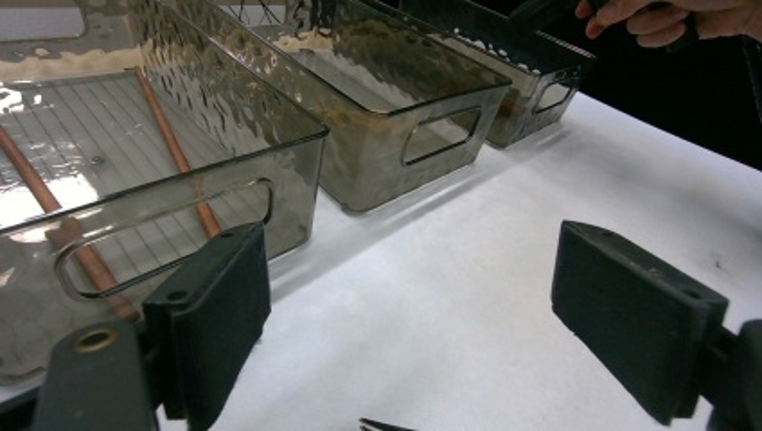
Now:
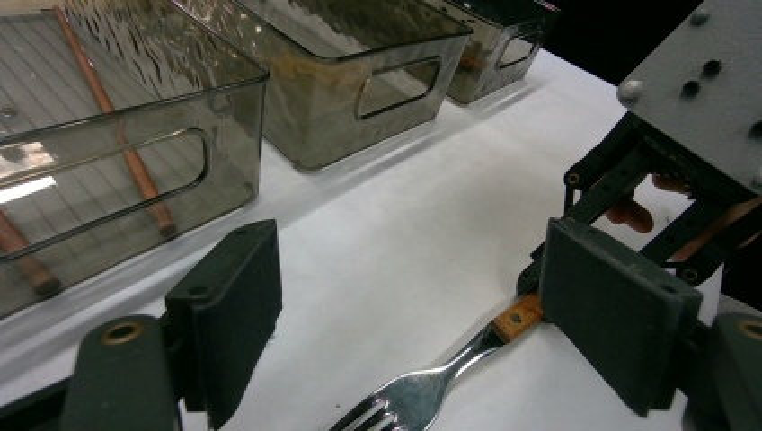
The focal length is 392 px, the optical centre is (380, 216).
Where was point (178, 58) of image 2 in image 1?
[244, 111]
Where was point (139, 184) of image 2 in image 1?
[206, 227]
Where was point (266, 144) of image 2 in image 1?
[320, 190]
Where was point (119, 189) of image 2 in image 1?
[189, 231]
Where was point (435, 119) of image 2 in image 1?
[475, 162]
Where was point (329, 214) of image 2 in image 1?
[376, 256]
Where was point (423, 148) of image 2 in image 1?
[463, 191]
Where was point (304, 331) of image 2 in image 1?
[355, 370]
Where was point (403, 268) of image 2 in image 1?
[448, 310]
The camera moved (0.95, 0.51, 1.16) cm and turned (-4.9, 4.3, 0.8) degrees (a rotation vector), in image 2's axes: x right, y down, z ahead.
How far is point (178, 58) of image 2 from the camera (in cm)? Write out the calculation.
Match in image 1: (244, 111)
Lens distortion: small
Without the rotation = (244, 111) rotated by (4.9, -4.3, -0.8) degrees = (204, 73)
Shift in x = 204 - 178 = 26 px
Pixels from centre = 204 - 380 = -176 px
Depth = (focal length * move right - pixels from centre * move ahead) / shift = (392 * 0.95 - (-176) * 1.16) / 26 = (372.4 - (-204.16)) / 26 = 576.56 / 26 = 22.2 cm
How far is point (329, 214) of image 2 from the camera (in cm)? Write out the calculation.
Match in image 1: (376, 256)
Lens distortion: small
Without the rotation = (376, 256) rotated by (4.9, -4.3, -0.8) degrees = (347, 223)
Shift in x = 347 - 329 = 18 px
Pixels from centre = 347 - 380 = -33 px
Depth = (focal length * move right - pixels from centre * move ahead) / shift = (392 * 0.95 - (-33) * 1.16) / 18 = (372.4 - (-38.28)) / 18 = 410.68 / 18 = 22.8 cm
